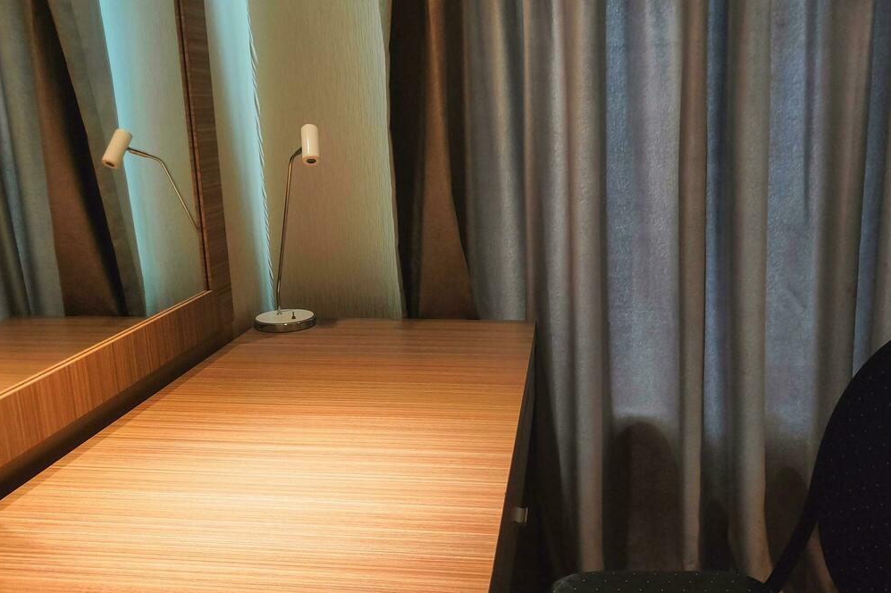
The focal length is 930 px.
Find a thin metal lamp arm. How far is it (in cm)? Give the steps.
Location: (283, 229)
Edge pixels: (276, 309), (298, 147)
Size in the image = sqrt((298 - 276)**2 + (309 - 147)**2) = 163 px
True size ~ 31.8 cm
Depth = focal length * true size / size in the image = 930 * 31.8 / 163 = 181.4 cm
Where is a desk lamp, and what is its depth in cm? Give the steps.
Location: (289, 316)
Edge pixels: (280, 332), (306, 124)
Size in the image = sqrt((306 - 280)**2 + (332 - 124)**2) = 210 px
True size ~ 41.4 cm
Depth = focal length * true size / size in the image = 930 * 41.4 / 210 = 183.3 cm
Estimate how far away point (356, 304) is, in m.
2.002
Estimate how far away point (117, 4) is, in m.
1.430
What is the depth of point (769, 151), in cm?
178.8
